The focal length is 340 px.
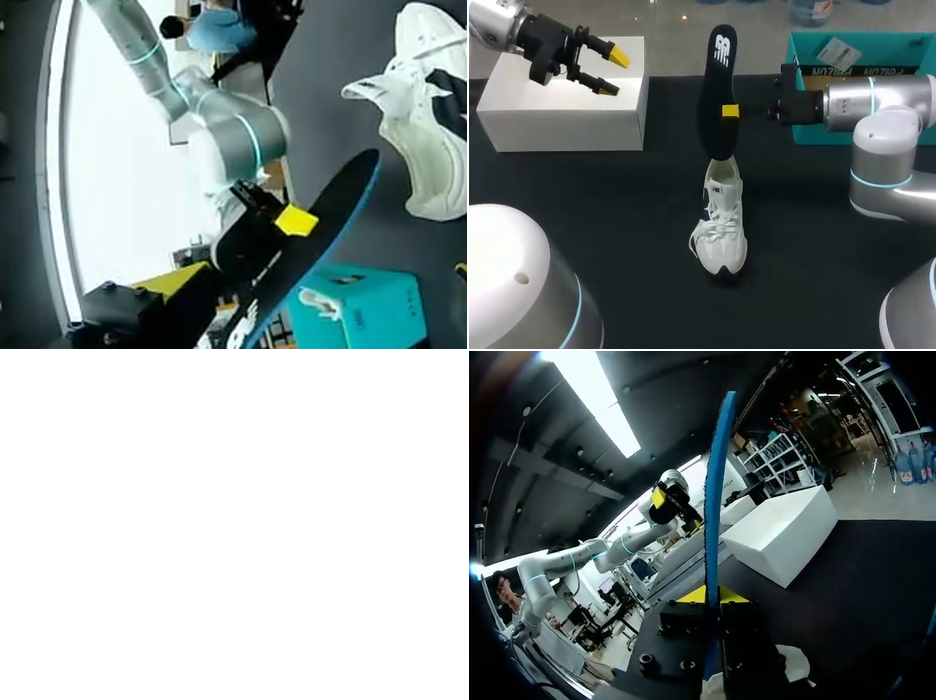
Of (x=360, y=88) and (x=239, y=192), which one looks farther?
(x=239, y=192)

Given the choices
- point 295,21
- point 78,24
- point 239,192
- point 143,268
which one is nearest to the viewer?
point 239,192

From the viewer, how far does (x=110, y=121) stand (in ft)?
11.279

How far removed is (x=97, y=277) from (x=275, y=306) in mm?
3438

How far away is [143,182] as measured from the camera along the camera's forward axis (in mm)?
3387

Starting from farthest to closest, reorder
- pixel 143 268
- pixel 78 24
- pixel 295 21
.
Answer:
pixel 78 24 > pixel 143 268 > pixel 295 21

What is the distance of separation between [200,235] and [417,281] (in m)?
2.963

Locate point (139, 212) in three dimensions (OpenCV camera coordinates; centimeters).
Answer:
(-97.3, 39.1, 334.1)

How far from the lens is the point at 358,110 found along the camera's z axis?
2.068ft

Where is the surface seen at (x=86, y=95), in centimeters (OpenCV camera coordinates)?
(-168.6, -81.2, 344.9)

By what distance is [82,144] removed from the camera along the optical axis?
3368mm

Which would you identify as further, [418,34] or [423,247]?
[423,247]

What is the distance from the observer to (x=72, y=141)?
11.028ft

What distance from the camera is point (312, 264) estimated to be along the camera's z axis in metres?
0.254

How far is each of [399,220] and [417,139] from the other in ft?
0.851

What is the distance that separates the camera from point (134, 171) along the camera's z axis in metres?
3.391

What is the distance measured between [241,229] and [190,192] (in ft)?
10.054

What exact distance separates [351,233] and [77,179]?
3229 mm

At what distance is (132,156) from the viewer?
341.2cm

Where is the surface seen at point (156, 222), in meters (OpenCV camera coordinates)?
(-0.790, 0.481, 3.346)

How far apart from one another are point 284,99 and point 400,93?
79.4cm

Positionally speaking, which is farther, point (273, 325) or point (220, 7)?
point (273, 325)

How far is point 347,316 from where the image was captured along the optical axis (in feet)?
1.600
